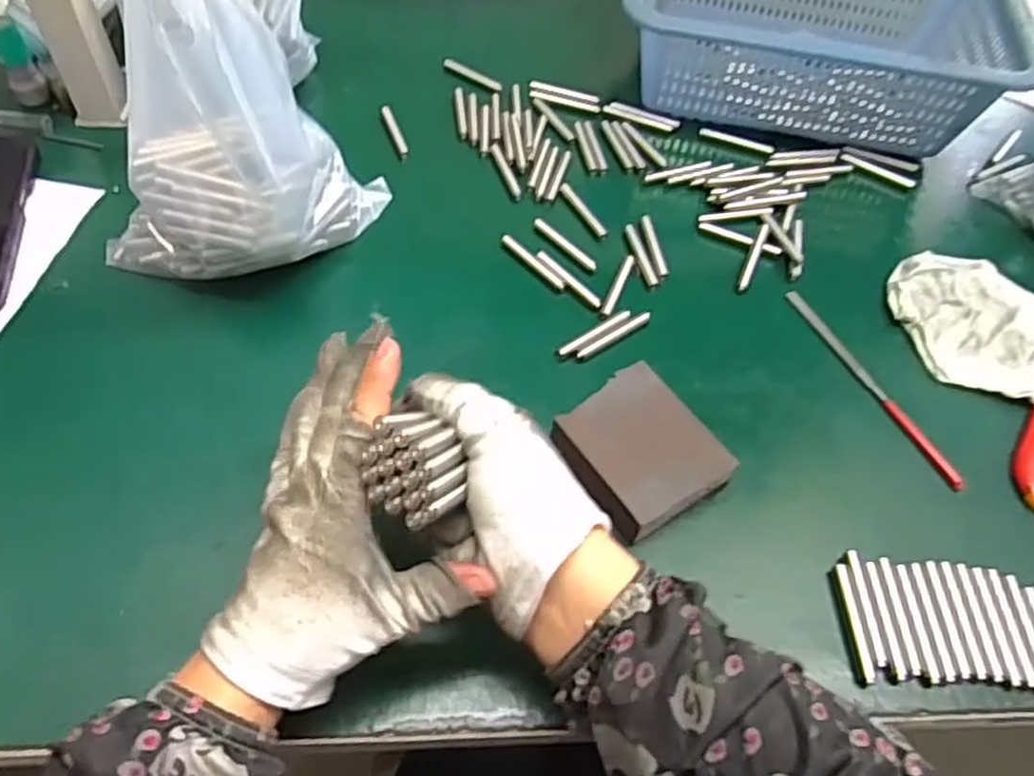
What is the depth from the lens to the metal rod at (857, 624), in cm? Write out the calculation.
Edges: (840, 563), (872, 684)
Real size across the line of sight ≈ 6.2 cm
Size in pixels = sqrt((872 - 840)^2 + (684 - 563)^2) = 125 px
Focal length ≈ 750 px
Distance from the camera = focal length * real size / size in pixels = 750 * 6.2 / 125 = 37.2 cm
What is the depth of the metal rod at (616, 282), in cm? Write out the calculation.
Edges: (632, 255), (603, 315)
Real size across the line of sight ≈ 4.4 cm
Size in pixels = sqrt((632 - 603)^2 + (315 - 255)^2) = 67 px
Distance from the camera = focal length * real size / size in pixels = 750 * 4.4 / 67 = 49.3 cm
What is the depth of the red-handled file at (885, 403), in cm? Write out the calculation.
Edges: (789, 291), (962, 488)
Real size across the line of sight ≈ 16.2 cm
Size in pixels = sqrt((962 - 789)^2 + (488 - 291)^2) = 262 px
Distance from the camera = focal length * real size / size in pixels = 750 * 16.2 / 262 = 46.4 cm
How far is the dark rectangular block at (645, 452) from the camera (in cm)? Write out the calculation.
Edges: (609, 378), (696, 503)
Real size across the line of sight ≈ 8.2 cm
Size in pixels = sqrt((696 - 609)^2 + (503 - 378)^2) = 152 px
Distance from the camera = focal length * real size / size in pixels = 750 * 8.2 / 152 = 40.5 cm
